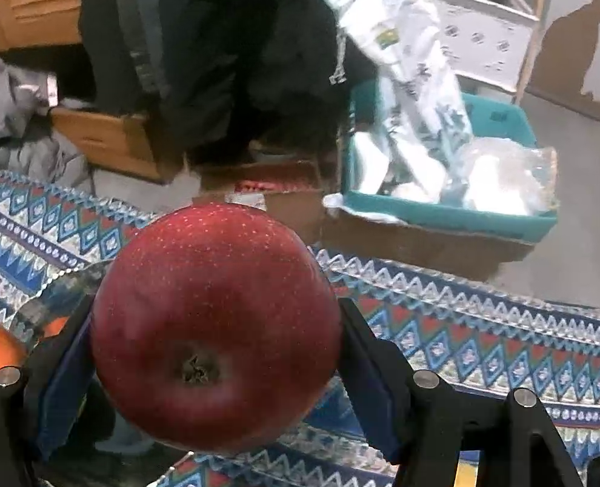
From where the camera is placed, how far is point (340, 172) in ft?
1.80

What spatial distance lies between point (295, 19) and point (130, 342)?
21.11 inches

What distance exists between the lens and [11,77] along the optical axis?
641 mm

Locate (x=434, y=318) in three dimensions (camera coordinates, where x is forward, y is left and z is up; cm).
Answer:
(36.7, -14.2, -7.9)

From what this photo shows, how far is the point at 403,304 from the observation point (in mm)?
370

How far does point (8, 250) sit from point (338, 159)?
1.648 ft

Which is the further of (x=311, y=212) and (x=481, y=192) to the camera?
(x=311, y=212)

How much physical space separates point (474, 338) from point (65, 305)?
444mm

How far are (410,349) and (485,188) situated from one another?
0.952 ft

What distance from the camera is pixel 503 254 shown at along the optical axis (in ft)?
1.80

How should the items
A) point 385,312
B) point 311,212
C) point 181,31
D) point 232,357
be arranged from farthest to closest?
point 311,212 → point 181,31 → point 385,312 → point 232,357

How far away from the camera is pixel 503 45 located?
0.55m

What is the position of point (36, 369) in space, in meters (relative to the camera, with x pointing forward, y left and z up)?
(0.067, 0.059, -0.031)

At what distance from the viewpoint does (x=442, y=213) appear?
1.601 feet

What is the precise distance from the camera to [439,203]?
1.741ft

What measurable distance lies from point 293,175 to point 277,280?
71.3cm

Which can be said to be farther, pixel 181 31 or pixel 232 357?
pixel 181 31

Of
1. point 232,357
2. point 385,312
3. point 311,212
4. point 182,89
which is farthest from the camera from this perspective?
point 311,212

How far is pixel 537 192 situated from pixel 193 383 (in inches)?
22.32

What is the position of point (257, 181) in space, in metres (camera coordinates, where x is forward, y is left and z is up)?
(0.802, 0.092, 0.135)

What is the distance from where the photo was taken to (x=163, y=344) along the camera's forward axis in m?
0.08

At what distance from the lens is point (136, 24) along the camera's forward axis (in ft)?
1.50

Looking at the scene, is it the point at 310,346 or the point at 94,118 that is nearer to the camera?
the point at 310,346
